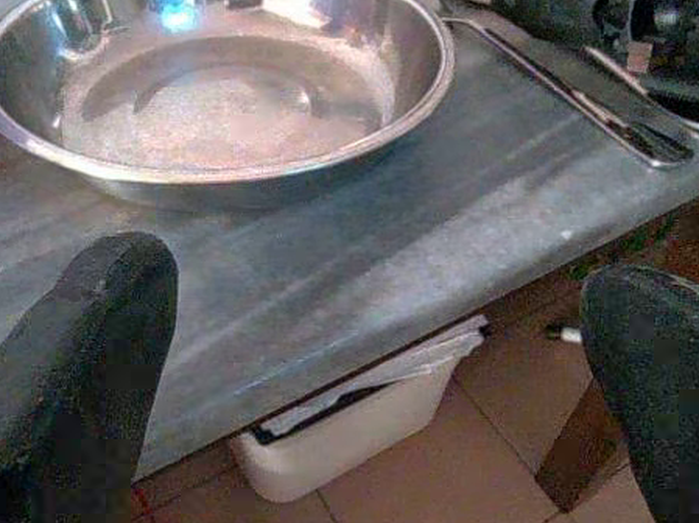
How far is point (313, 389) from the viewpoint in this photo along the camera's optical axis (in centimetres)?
17.8

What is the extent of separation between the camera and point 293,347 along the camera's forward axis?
0.175 m

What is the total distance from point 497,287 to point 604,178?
6.8 cm

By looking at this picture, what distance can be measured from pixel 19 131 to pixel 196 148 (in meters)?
0.063

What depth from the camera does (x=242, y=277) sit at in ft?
0.624

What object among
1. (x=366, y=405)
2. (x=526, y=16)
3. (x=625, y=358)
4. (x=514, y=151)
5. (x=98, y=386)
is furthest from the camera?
(x=366, y=405)

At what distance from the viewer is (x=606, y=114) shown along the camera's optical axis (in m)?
0.257

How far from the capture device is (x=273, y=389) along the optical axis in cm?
17.0

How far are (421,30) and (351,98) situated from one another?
0.038 meters

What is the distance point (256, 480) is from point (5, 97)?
0.651 metres

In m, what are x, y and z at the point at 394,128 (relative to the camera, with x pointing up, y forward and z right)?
(0.039, 0.188, 0.013)

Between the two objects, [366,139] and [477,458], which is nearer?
[366,139]

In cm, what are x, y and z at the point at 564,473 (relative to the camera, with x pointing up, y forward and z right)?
(-26.7, 81.5, 27.0)

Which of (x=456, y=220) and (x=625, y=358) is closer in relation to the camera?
(x=625, y=358)

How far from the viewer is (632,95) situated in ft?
0.886

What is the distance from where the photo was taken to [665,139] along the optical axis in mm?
247

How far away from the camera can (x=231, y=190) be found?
0.179m

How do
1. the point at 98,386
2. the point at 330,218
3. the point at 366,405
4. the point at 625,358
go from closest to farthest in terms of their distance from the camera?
the point at 98,386
the point at 625,358
the point at 330,218
the point at 366,405

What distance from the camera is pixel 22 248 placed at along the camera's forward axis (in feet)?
0.632

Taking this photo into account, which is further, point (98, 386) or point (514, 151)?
point (514, 151)

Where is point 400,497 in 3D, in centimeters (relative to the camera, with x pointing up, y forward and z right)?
(-30.5, 83.9, 6.6)

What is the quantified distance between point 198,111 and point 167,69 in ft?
0.095
